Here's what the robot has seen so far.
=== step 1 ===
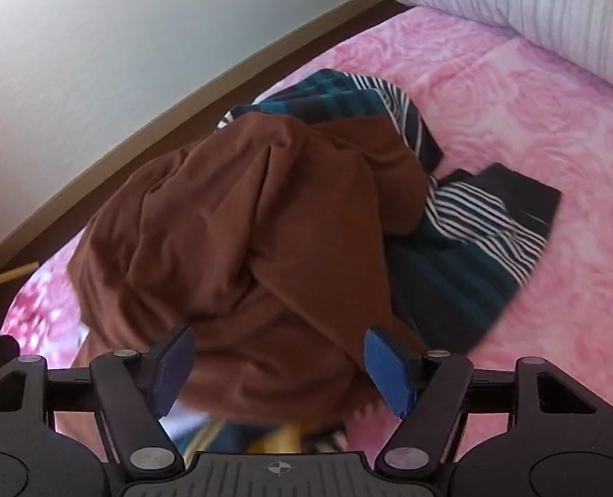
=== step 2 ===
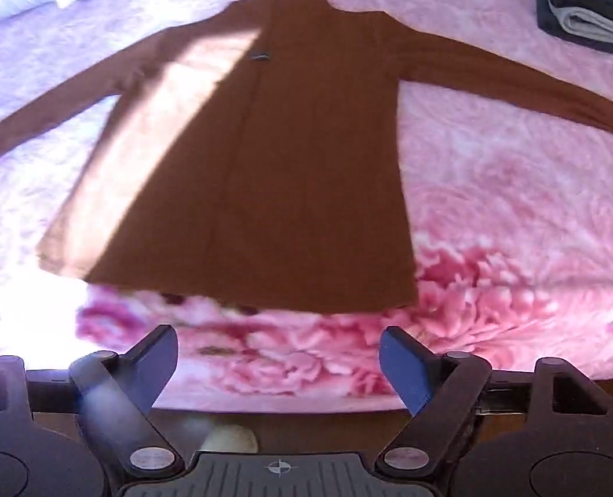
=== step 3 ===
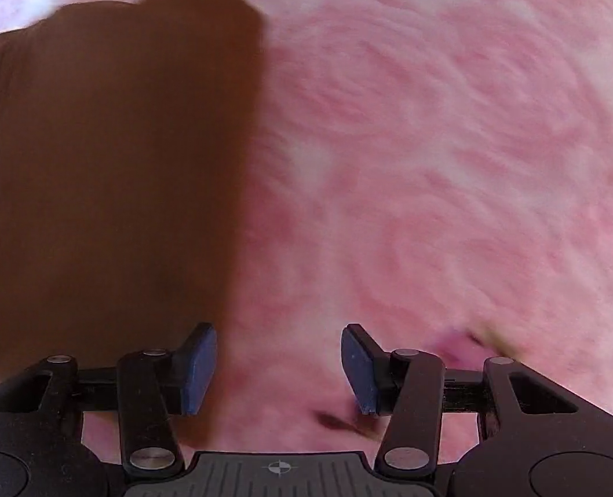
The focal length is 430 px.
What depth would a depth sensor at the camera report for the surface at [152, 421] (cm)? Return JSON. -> {"answer_cm": 6.6}
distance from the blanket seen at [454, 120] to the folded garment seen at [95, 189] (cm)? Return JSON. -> {"answer_cm": 17.9}
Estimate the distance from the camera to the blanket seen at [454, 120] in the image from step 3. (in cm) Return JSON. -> {"answer_cm": 21.2}
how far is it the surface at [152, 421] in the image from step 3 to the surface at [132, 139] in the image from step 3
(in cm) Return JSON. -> {"answer_cm": 14.4}
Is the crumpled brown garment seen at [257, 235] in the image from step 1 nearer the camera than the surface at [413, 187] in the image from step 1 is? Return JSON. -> {"answer": true}
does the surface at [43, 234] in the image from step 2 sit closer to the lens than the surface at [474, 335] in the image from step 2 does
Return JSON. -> {"answer": false}
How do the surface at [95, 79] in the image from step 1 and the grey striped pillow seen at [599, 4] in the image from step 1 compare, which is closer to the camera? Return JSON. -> {"answer": "grey striped pillow seen at [599, 4] in the image from step 1"}
